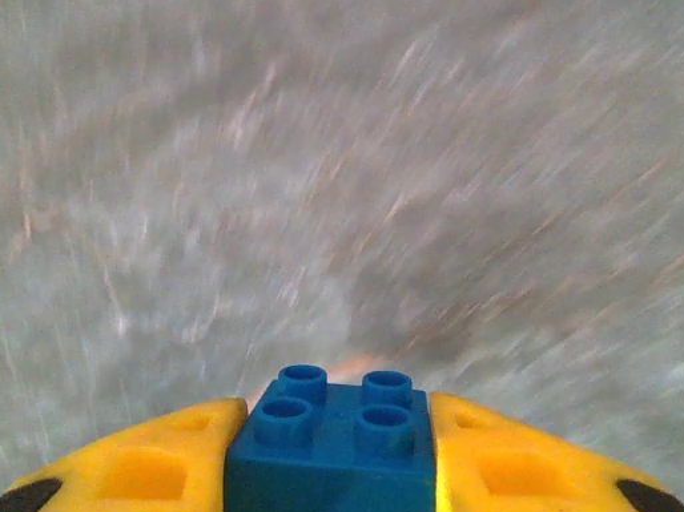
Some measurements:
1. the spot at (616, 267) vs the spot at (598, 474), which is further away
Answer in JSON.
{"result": "spot at (616, 267)"}
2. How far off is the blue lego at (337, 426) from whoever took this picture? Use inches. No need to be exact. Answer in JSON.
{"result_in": 3}
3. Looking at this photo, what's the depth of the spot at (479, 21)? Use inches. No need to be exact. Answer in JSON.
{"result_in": 6}
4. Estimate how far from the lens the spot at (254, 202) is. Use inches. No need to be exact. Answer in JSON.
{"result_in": 7}
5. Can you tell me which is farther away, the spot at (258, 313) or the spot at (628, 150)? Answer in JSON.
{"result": "spot at (258, 313)"}
